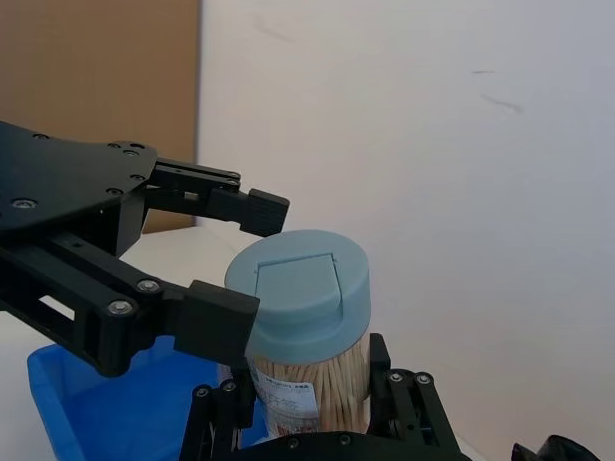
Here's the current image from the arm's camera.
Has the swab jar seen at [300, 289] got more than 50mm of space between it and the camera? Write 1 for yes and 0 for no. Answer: 1
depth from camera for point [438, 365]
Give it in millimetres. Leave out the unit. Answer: 456
